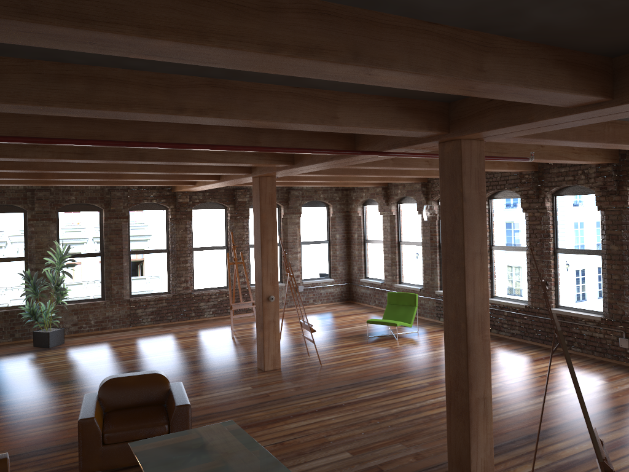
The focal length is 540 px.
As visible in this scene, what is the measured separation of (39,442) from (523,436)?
5.32 metres

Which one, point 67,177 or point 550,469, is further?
point 67,177

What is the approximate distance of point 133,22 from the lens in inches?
78.6

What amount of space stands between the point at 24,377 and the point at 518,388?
296 inches

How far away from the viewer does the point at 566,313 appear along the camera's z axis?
30.4 ft

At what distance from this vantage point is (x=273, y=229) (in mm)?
8720

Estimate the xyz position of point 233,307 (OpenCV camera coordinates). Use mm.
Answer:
(-1679, 2010, 11310)

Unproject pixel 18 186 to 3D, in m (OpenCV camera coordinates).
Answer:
(-6.09, -0.50, 11.19)

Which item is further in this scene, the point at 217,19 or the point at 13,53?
the point at 13,53

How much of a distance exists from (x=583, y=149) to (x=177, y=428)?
664 cm

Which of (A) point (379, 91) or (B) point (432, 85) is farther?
(A) point (379, 91)

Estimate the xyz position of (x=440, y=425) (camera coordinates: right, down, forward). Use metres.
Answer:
(1.45, 2.46, 6.23)

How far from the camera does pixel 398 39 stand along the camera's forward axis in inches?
102

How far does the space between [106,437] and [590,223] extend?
25.9 feet

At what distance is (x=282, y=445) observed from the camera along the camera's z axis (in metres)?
5.80

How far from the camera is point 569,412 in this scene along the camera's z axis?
21.4 ft

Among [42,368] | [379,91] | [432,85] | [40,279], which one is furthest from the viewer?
[40,279]

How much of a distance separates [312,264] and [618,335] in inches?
312

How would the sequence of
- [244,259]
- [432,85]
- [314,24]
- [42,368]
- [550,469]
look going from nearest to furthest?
1. [314,24]
2. [432,85]
3. [550,469]
4. [42,368]
5. [244,259]

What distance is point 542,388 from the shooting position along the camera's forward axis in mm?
7412

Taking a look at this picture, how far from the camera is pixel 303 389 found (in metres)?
7.67

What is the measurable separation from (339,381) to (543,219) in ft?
15.4

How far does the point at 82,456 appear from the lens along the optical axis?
518 cm
